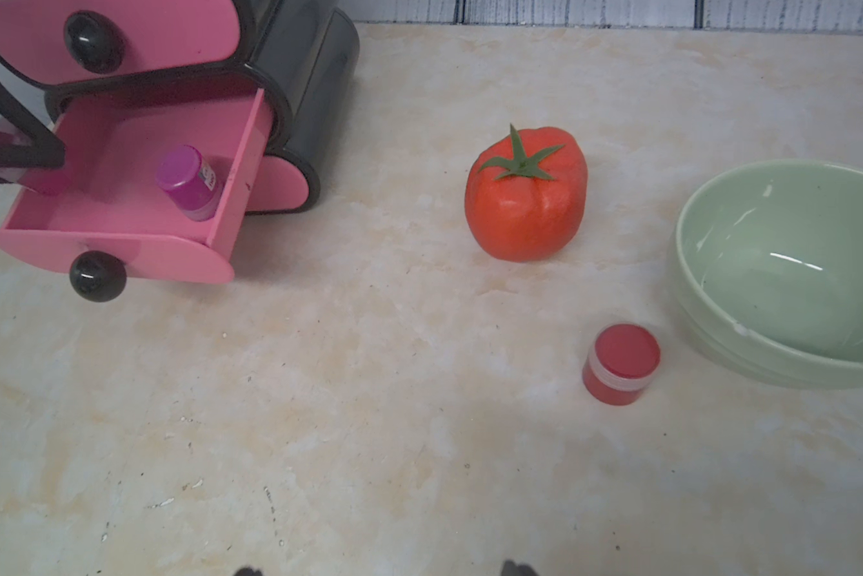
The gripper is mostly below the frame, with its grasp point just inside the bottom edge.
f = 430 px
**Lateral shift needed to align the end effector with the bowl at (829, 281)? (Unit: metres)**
Right by 0.235 m.

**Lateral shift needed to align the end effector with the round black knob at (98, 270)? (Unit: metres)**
Left by 0.178 m.

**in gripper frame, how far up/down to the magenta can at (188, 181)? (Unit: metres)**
Up by 0.042 m.

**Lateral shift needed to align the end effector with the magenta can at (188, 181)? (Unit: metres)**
Left by 0.122 m.

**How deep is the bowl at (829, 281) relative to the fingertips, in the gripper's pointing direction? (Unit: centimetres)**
15.5 cm.

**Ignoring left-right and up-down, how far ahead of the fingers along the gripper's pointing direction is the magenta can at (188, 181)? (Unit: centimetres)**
21.0 cm.

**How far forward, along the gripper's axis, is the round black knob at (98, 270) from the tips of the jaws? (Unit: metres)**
0.187 m.

